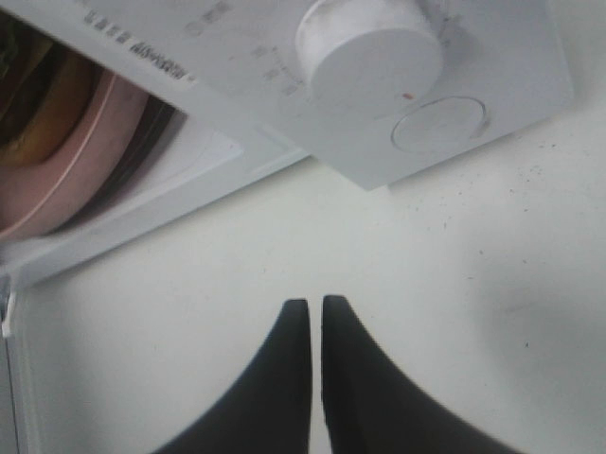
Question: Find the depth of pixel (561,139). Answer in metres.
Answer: Around 0.199 m.

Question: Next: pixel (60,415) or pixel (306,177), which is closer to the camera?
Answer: Going with pixel (306,177).

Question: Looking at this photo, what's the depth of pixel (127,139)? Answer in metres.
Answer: Maybe 0.262 m.

